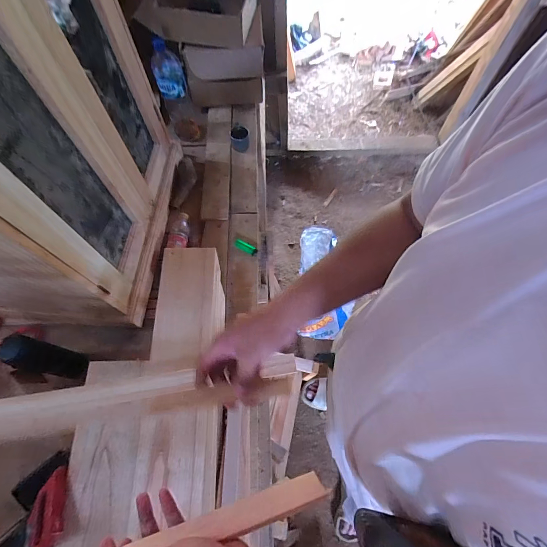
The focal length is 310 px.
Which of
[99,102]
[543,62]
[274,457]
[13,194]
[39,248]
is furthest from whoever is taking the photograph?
[274,457]

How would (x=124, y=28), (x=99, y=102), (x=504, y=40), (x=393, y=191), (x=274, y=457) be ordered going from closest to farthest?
1. (x=99, y=102)
2. (x=124, y=28)
3. (x=274, y=457)
4. (x=504, y=40)
5. (x=393, y=191)

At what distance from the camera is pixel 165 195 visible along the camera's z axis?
37.48 inches

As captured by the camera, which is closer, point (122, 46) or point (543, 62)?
point (543, 62)

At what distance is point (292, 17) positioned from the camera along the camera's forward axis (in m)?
2.044

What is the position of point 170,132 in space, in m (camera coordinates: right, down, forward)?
(-0.337, -0.461, 1.023)

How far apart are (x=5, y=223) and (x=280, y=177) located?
142.3 cm

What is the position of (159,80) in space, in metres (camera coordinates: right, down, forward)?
(-0.339, -0.571, 0.924)

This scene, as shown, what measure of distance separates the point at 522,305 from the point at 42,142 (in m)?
0.661

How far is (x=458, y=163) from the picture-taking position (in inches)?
12.18

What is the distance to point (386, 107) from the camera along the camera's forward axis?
6.639 ft

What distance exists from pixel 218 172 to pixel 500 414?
97.3cm

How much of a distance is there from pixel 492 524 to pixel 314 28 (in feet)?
9.339

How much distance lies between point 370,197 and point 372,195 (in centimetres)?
1.8

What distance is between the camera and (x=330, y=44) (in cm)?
233.3

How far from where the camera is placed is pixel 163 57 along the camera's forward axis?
88.1 cm

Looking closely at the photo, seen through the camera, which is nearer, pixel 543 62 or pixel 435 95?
pixel 543 62

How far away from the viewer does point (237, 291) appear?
0.868 m

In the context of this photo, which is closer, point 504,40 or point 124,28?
point 124,28

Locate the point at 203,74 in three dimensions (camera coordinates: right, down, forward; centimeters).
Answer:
(-23.3, -65.8, 103.2)

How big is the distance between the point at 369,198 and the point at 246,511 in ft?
5.423

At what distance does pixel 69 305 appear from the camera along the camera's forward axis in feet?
2.393

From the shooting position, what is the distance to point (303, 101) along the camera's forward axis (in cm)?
205.7
